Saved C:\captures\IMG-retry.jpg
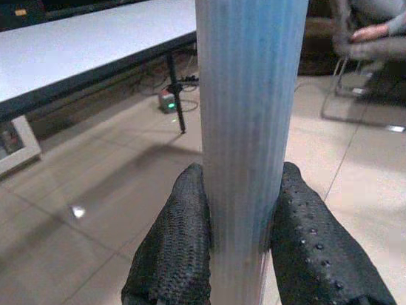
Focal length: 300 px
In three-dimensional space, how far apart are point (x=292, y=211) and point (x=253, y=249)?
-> 16 mm
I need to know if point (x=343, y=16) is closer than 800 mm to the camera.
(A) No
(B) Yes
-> A
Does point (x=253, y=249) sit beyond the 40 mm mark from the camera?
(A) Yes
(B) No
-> A
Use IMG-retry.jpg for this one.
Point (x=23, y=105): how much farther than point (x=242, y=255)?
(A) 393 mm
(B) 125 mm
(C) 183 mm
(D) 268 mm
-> A
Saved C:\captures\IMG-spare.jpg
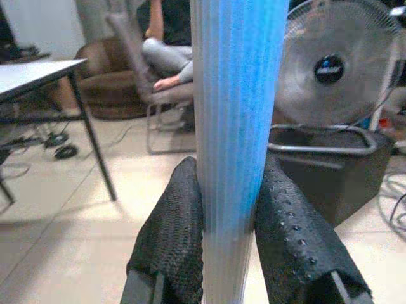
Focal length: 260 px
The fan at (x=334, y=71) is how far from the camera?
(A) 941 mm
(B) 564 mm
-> A
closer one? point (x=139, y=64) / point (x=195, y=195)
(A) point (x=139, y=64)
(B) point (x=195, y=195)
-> B
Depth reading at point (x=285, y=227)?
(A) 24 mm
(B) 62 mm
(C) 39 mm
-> B
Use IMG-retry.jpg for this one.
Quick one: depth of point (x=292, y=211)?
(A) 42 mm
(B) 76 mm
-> B
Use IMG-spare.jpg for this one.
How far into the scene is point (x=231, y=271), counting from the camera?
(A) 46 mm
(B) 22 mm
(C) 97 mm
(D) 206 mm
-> C
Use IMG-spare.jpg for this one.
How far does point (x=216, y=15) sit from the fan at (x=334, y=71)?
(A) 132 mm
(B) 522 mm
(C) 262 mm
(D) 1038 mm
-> D
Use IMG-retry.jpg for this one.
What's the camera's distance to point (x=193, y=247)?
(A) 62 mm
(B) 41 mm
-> A
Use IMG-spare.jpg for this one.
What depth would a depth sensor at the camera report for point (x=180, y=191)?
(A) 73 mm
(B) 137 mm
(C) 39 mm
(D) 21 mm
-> A
